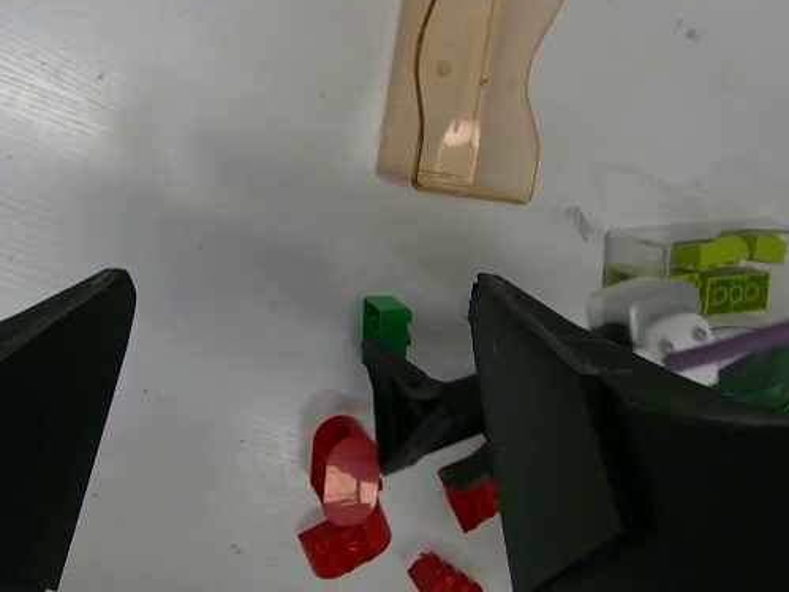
TCP approach distance the red lego at <335, 548> - 0.4 inches
the red lego at <335, 548> left-right relation to gripper - right
